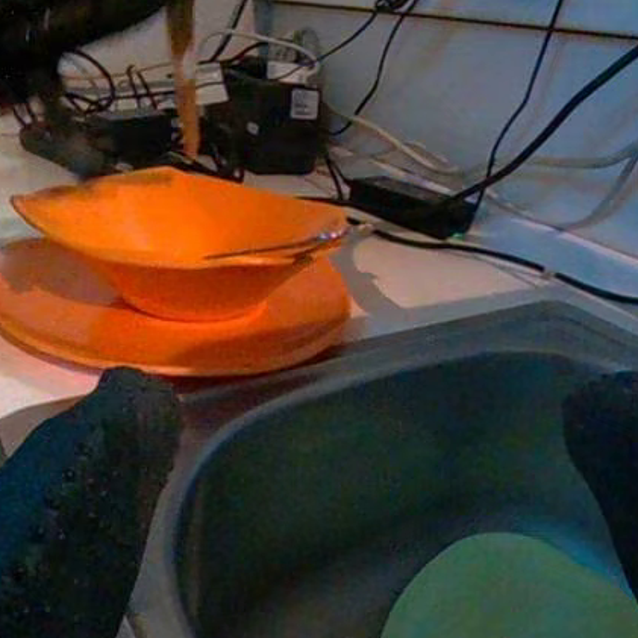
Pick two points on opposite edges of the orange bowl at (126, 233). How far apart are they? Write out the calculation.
True size ≈ 16.3 cm
Endpoints: (16, 209), (295, 272)
Size in the image = √((295 - 16)² + (272 - 209)²) = 286 px
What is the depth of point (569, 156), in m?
0.511
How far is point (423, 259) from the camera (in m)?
0.538
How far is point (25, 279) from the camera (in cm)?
36.9
